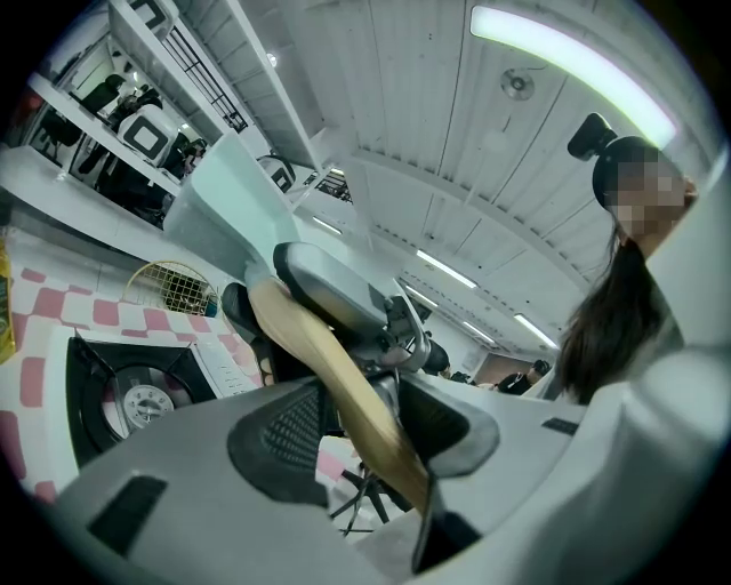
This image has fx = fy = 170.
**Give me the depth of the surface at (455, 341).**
5.12 meters

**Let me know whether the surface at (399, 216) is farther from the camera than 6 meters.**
no

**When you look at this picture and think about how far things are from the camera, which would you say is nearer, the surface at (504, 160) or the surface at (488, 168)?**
the surface at (504, 160)

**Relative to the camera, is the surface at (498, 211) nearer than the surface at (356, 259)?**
yes

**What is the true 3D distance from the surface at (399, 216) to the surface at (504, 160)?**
2.09 meters

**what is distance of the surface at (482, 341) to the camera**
4.94 meters

